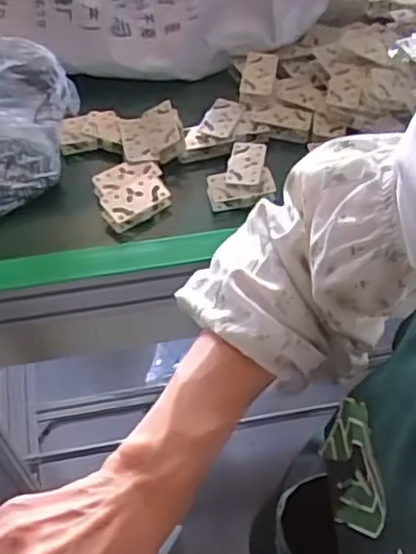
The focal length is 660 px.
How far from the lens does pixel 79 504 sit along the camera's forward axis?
1.057 ft

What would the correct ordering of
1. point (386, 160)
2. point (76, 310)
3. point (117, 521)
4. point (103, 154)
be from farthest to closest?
1. point (103, 154)
2. point (76, 310)
3. point (386, 160)
4. point (117, 521)

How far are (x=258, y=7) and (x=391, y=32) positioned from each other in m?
0.195

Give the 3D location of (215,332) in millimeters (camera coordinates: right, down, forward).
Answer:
(4, 34, 398)

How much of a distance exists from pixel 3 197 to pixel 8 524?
56.9cm

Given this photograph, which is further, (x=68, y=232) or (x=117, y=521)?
(x=68, y=232)

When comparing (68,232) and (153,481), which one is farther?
(68,232)

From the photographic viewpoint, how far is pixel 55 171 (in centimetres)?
82.0

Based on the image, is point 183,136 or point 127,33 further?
point 127,33

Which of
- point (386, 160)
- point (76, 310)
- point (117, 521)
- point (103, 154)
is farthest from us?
point (103, 154)

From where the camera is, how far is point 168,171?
87.8 cm

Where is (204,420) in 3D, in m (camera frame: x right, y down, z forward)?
(-0.002, 0.081, 0.366)

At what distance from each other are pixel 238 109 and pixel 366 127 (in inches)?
6.70

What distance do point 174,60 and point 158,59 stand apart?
0.023 metres

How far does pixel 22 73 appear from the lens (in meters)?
0.830

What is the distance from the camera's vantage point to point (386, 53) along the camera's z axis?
91.9 cm

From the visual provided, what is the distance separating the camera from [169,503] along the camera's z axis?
1.130 feet

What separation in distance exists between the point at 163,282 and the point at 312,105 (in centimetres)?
33.8

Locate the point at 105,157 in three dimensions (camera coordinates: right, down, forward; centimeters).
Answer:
(-13.2, -15.3, 88.5)

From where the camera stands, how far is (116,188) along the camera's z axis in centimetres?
81.4

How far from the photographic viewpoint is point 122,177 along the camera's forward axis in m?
0.824

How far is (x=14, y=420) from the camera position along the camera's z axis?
1394 mm

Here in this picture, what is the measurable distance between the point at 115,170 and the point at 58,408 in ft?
2.455
